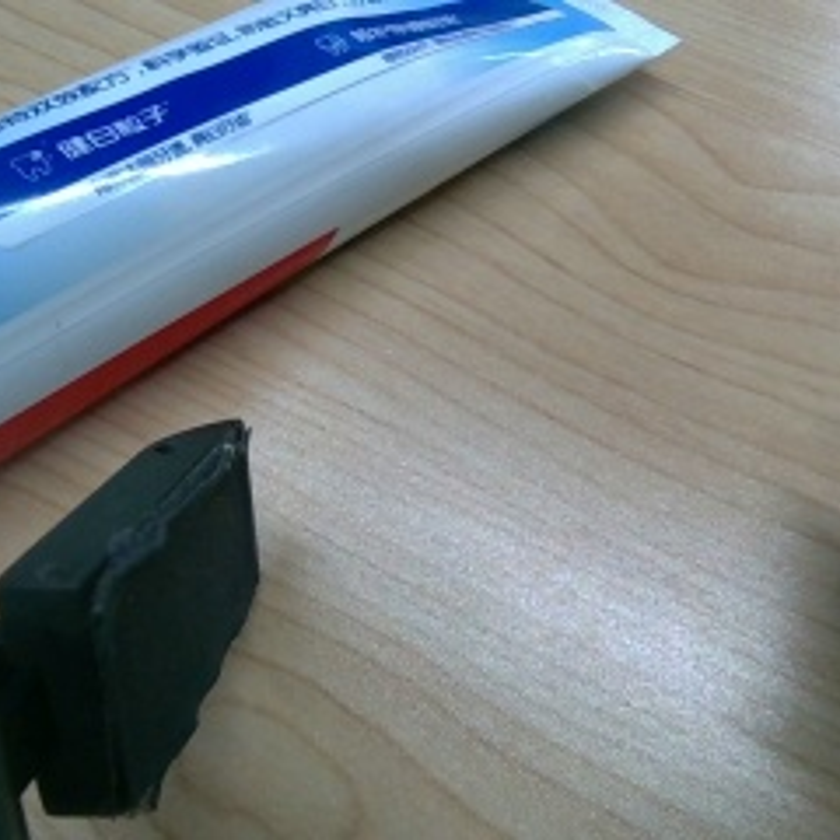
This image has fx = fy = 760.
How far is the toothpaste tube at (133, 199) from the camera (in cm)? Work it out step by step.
Real size ~ 3.7 cm
Edges: (65, 89), (211, 324)
Size in the image = sqrt((211 - 65)**2 + (324 - 89)**2) = 277 px
Depth = focal length * real size / size in the image = 760 * 3.7 / 277 = 10.2 cm
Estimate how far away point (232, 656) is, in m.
0.099
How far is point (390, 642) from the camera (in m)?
0.100
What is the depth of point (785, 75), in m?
0.151
